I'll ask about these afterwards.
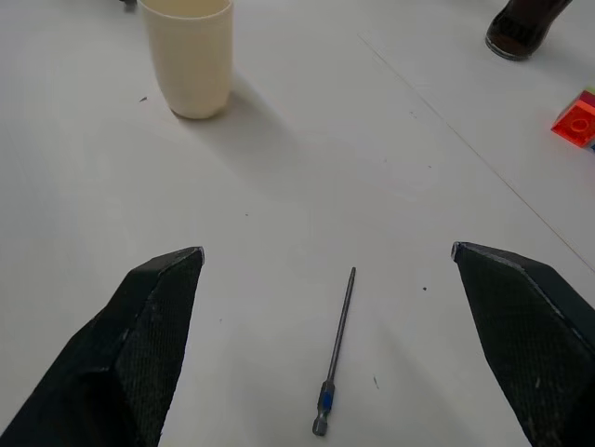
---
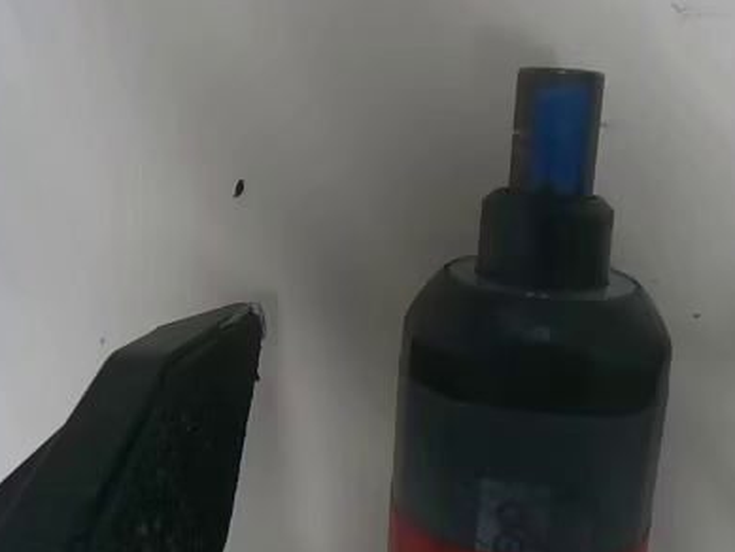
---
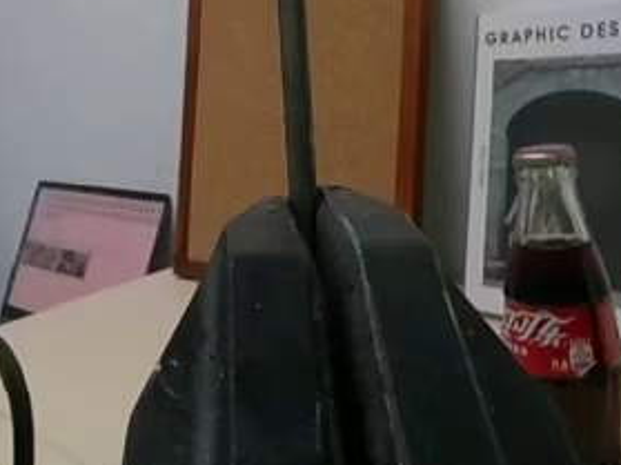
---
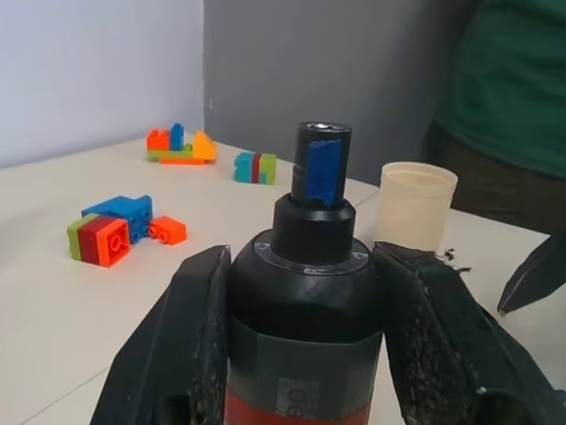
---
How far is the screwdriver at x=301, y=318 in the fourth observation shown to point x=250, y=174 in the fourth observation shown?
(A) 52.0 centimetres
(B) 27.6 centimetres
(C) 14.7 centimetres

A

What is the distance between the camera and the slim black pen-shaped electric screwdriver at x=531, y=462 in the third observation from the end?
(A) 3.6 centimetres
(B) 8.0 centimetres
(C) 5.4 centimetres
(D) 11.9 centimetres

B

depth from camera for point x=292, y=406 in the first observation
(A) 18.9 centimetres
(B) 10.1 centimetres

A

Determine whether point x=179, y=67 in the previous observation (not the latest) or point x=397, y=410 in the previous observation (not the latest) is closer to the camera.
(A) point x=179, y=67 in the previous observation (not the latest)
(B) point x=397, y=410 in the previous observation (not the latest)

B

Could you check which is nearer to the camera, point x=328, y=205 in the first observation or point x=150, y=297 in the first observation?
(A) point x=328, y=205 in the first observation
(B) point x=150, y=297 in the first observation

B

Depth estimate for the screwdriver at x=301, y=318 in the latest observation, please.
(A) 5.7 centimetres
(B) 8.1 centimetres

B

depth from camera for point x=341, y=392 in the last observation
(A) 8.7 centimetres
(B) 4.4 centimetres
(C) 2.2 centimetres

A

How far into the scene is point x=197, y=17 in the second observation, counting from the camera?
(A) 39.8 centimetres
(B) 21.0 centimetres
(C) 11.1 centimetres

C

